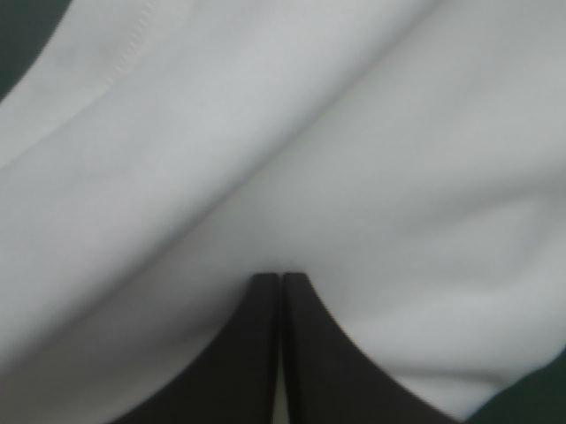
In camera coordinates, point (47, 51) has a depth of 0.103 m.
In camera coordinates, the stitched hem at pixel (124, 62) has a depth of 0.103 m.
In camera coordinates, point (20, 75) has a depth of 0.108 m.
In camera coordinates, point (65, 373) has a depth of 0.113 m.
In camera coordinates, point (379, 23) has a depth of 0.100 m.
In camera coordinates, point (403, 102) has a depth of 0.116 m.
